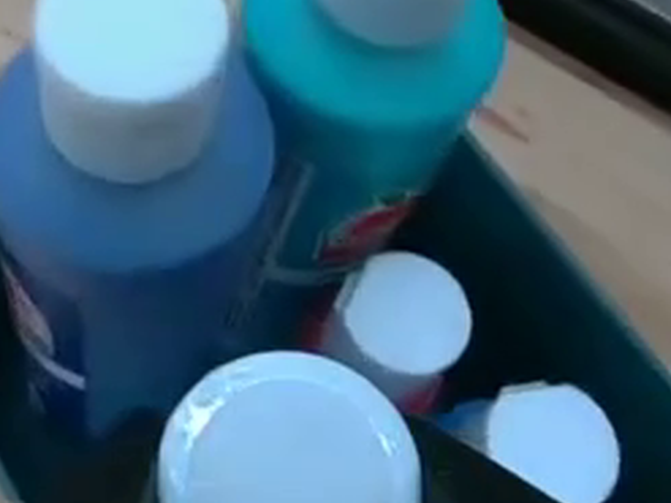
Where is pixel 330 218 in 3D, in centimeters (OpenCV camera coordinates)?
(-0.2, -0.7, 18.4)

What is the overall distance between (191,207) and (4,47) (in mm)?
203

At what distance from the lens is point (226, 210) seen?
0.142 meters

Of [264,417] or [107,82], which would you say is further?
[107,82]

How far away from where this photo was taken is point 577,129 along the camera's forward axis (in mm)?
348

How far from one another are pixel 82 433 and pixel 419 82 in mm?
130

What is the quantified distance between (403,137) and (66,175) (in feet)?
0.198

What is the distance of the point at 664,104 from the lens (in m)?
0.359

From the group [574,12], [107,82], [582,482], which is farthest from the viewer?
[574,12]

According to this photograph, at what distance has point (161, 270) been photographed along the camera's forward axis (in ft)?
0.455

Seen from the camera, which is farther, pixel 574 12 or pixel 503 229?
pixel 574 12

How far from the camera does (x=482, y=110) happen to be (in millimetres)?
342

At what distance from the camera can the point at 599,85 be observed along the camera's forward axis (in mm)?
360

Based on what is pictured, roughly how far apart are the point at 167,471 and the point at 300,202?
0.333 feet

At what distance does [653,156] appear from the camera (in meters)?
0.351

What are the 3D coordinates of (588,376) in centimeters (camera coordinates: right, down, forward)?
(6.2, 3.2, 23.1)

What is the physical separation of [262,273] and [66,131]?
9.3 cm

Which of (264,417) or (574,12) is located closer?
(264,417)

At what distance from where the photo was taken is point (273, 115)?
6.35 inches

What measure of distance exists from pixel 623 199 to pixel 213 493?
28.3cm

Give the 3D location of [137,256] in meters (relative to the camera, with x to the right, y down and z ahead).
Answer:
(-0.031, 0.001, 0.136)

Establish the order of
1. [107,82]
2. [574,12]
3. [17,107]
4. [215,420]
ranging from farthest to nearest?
[574,12], [17,107], [107,82], [215,420]

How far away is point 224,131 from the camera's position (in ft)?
0.470
